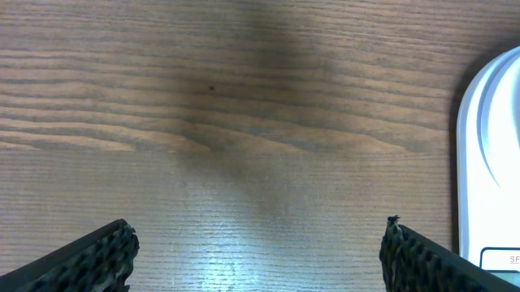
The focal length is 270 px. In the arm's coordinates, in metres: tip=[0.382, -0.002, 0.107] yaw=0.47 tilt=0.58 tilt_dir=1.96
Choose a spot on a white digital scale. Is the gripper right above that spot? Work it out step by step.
White digital scale: pixel (488, 122)
Going straight down, the gripper lands at: (252, 205)
Error right in the picture ≈ 0.173 m
Error up in the picture ≈ 0.064 m
Picture right, in the arm's axes = (cos(yaw), sin(yaw)) = (cos(0.47), sin(0.47)) = (0.892, 0.453)
Picture up, in the arm's axes = (-sin(yaw), cos(yaw)) = (-0.453, 0.892)
Move = error right × picture right + error up × picture up = 0.173 × (0.892, 0.453) + 0.064 × (-0.453, 0.892) = (0.125, 0.135) m
Target = tip + move = (0.382, -0.002) + (0.125, 0.135) = (0.507, 0.133) m
Distance to move = √(0.125² + 0.135²) = 0.184 m
Lined up (within 0.02 m)? 0.184 ≥ 0.02, so no
